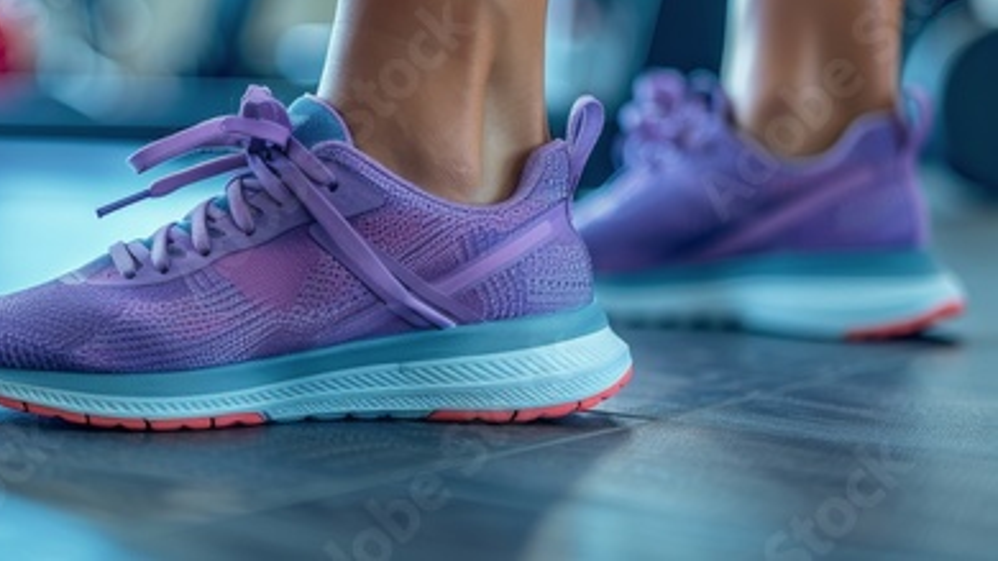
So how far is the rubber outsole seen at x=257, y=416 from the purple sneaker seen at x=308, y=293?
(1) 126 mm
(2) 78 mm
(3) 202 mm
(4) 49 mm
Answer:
4
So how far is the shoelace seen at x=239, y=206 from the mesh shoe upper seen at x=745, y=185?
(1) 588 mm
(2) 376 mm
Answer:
2
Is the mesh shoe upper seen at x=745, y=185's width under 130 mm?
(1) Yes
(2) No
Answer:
1
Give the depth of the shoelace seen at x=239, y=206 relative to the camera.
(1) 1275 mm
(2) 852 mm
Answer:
2
